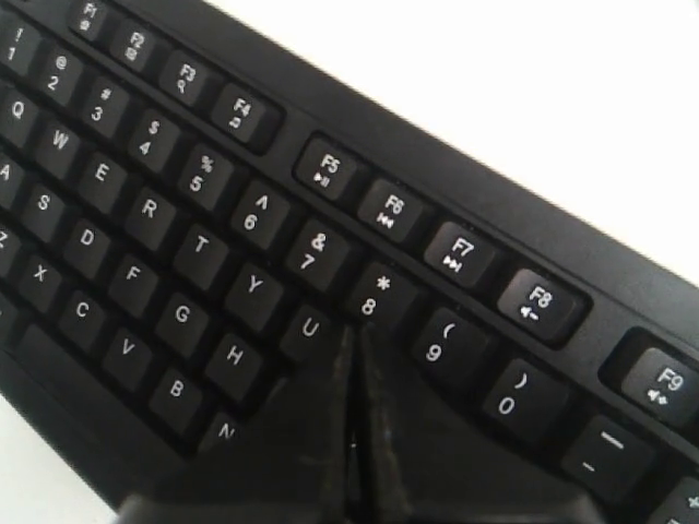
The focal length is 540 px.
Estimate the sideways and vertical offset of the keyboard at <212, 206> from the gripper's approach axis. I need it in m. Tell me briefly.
It's 0.037 meters left and 0.032 meters up.

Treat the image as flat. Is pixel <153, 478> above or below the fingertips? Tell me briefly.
In the image, pixel <153, 478> is below the fingertips.

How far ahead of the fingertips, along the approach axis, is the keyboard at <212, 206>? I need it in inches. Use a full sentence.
The approach depth from the fingertips to the keyboard at <212, 206> is about 1.5 inches.

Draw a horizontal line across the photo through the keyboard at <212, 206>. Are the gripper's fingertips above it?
No.

